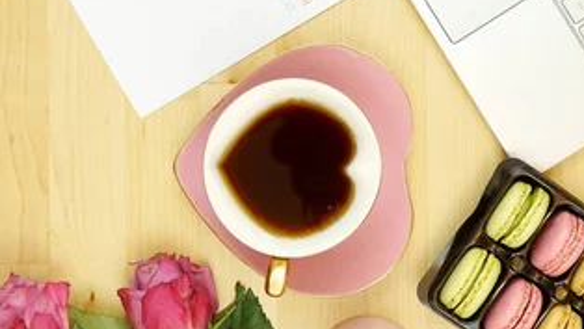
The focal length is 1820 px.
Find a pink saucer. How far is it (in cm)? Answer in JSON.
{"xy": [393, 186], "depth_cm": 106.4}
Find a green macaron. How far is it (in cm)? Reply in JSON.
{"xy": [471, 283], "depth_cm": 103.4}
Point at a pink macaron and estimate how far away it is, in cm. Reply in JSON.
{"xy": [514, 313], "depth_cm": 103.5}
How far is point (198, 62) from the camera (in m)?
1.066
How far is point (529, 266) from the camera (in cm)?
104.4
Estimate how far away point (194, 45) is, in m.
1.064
